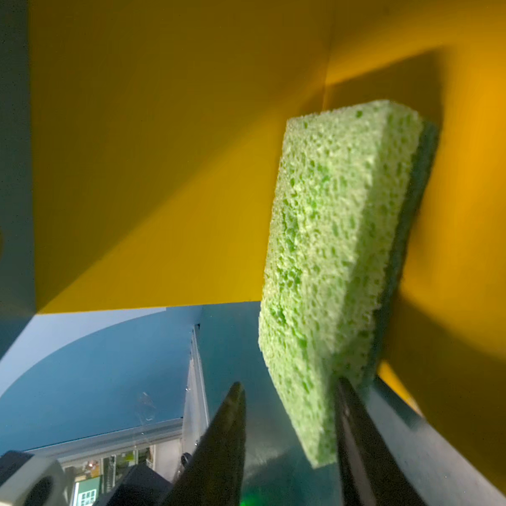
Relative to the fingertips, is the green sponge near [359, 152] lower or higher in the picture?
higher
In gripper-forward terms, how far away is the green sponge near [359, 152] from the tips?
2.8 cm
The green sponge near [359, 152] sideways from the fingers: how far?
right by 2.5 cm
